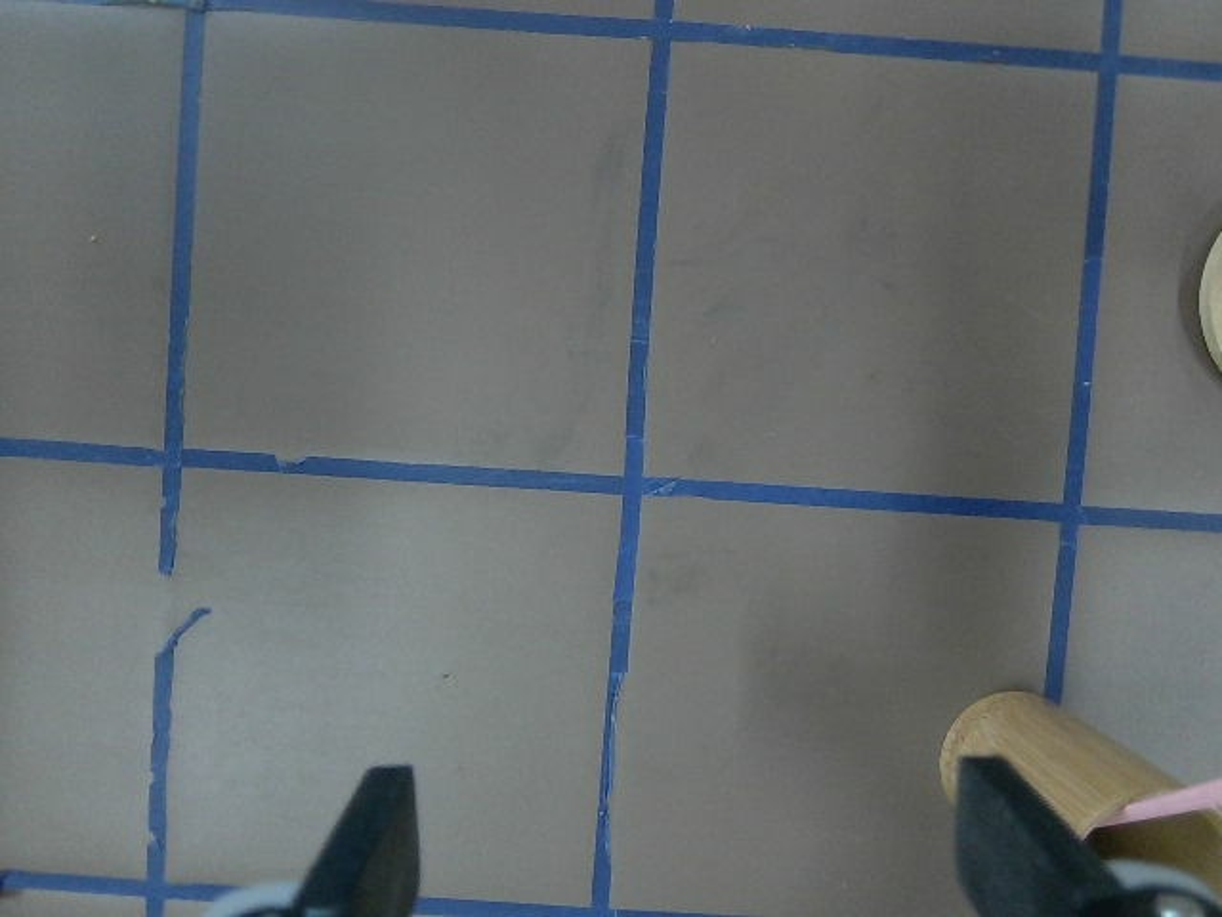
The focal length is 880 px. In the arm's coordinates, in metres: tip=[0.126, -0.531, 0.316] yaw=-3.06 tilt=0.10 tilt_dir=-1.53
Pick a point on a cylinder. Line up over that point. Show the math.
Cylinder: pixel (1083, 772)
Where the gripper would land: (637, 568)
Offset right in the image ≈ 0.191 m
Offset up in the image ≈ -0.081 m
Image right, in the arm's axes = (cos(yaw), sin(yaw)) = (cos(-3.06), sin(-3.06)) = (-0.997, -0.082)
Image up, in the arm's axes = (-sin(yaw), cos(yaw)) = (0.082, -0.997)
Move = offset right × image right + offset up × image up = 0.191 × (-0.997, -0.082) + (-0.081) × (0.082, -0.997) = (-0.197, 0.065) m
Target = tip + move = (0.126, -0.531) + (-0.197, 0.065) = (-0.071, -0.466) m
Length of the move = √((-0.197)² + 0.065²) = 0.207 m
Lined up already (within 0.02 m)? 0.207 ≥ 0.02, so no
